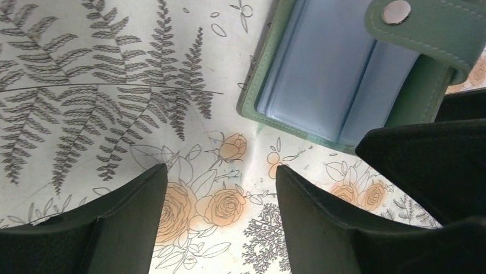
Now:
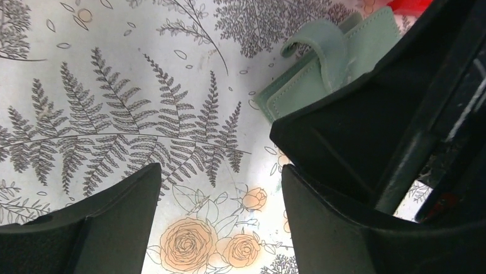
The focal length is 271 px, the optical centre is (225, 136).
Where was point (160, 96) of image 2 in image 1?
[89, 28]
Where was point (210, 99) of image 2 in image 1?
[161, 27]
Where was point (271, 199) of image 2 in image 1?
[252, 144]
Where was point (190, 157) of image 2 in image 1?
[146, 108]
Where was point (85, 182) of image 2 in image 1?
[5, 159]
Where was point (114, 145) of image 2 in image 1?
[37, 103]
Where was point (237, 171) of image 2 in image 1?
[208, 117]
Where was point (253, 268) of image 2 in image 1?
[240, 223]
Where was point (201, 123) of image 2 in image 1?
[154, 61]
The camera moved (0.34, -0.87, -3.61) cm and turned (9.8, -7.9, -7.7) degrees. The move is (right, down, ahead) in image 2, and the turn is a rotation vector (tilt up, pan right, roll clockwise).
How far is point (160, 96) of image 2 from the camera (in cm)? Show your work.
Same point in image 1: (89, 28)
Lens distortion: small
Corrected for the turn = (89, 28) rotated by (-9.8, 7.9, 7.7) degrees = (150, 70)
Shift in y = 70 - 96 = -26 px
Pixels from centre = 70 - 136 = -66 px
Depth = (focal length * move down - pixels from centre * move ahead) / shift = (271 * (-0.87) - (-66) * (-3.61)) / (-26) = (-235.77 - 238.26) / (-26) = -474.03 / (-26) = 18.2 cm
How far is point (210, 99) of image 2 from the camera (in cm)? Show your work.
Same point in image 1: (161, 27)
Lens distortion: small
Corrected for the turn = (161, 27) rotated by (-9.8, 7.9, 7.7) degrees = (213, 75)
Shift in y = 75 - 99 = -24 px
Pixels from centre = 75 - 136 = -61 px
Depth = (focal length * move down - pixels from centre * move ahead) / shift = (271 * (-0.87) - (-61) * (-3.61)) / (-24) = (-235.77 - 220.21) / (-24) = -455.98 / (-24) = 19.0 cm
